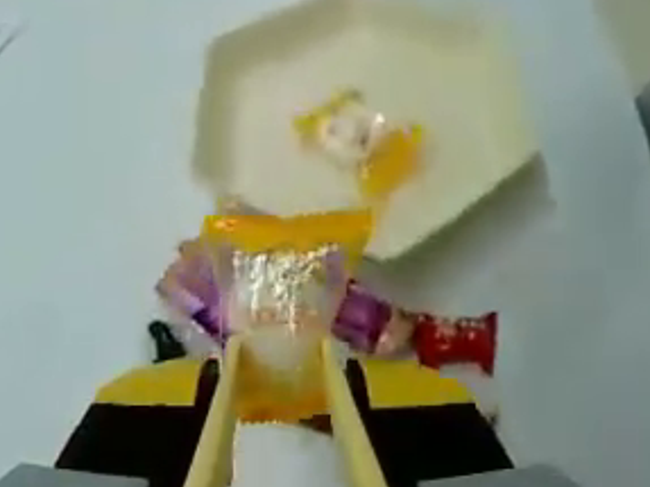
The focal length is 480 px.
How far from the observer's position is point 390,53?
326 millimetres

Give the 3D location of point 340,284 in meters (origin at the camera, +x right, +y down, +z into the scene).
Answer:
(0.005, 0.013, 0.148)

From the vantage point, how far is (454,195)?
26.9 centimetres

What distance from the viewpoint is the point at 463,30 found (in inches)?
12.04

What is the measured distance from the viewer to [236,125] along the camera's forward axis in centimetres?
29.6

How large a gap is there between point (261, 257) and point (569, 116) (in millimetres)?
263

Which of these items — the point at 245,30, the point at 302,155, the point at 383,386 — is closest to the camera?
the point at 383,386

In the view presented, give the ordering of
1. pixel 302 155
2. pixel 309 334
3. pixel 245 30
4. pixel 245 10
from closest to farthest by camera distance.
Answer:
pixel 309 334 → pixel 302 155 → pixel 245 30 → pixel 245 10

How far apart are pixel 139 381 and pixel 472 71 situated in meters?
0.295

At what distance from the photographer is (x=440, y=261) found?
0.255m

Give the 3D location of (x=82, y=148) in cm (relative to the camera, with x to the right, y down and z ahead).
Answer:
(-16.9, -6.2, 30.0)

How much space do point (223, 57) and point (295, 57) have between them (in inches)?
2.16

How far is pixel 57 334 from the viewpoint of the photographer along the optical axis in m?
0.237

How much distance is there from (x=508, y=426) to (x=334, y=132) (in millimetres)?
189

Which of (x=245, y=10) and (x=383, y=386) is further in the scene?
(x=245, y=10)

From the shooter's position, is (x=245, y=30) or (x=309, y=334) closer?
(x=309, y=334)

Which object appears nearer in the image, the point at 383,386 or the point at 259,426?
the point at 383,386

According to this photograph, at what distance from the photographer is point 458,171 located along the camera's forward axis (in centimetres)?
27.6

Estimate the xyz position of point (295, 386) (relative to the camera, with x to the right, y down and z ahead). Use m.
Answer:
(-0.008, 0.043, 0.140)

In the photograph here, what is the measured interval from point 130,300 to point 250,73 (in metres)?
0.176

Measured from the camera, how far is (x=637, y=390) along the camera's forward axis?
0.212 metres

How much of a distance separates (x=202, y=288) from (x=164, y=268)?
41 millimetres

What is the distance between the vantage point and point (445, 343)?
22.2cm
